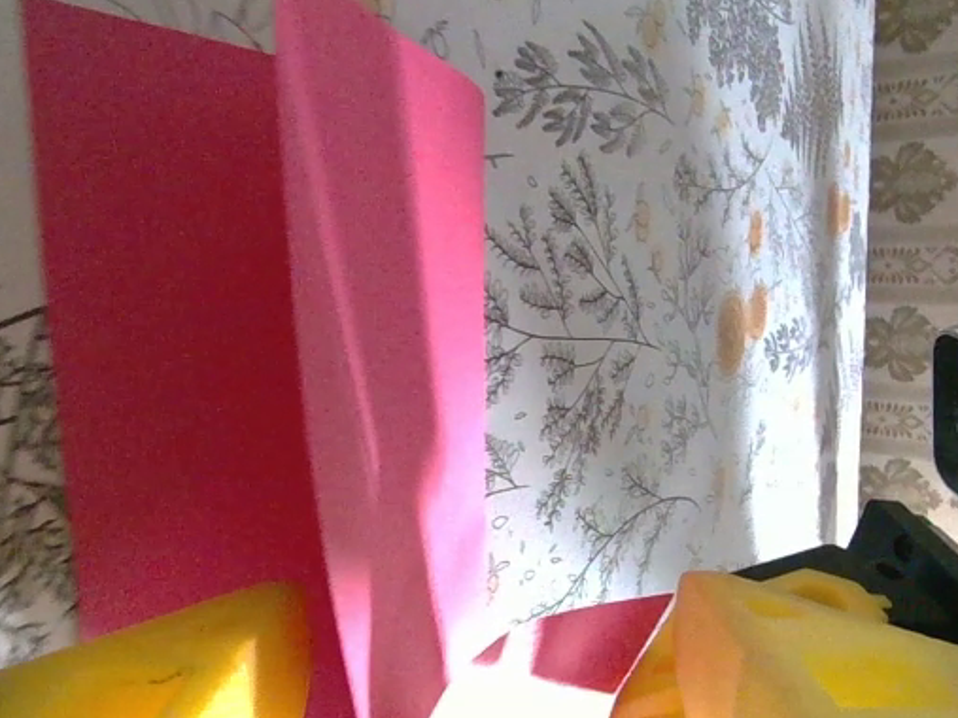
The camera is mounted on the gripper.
In this wrist-cam shot, is the paper at pixel (x=259, y=222) on the left or the right side of the fingers?
(A) right
(B) left
(B)
Which way is the sheet at pixel (x=671, y=70), left or right of the gripper jaws?
(A) right
(B) left
(A)
Determine if the end effector, advanced 6.7 cm along its pointing direction, would still be short of the paper at pixel (x=259, y=222).
(A) Yes
(B) No
(B)
How much further along its pointing direction must the tool tip go to reach the level of the sheet at pixel (x=671, y=70)?
(A) 170.8 cm
(B) 41.6 cm
(C) 84.2 cm
(D) 20.5 cm
(D)
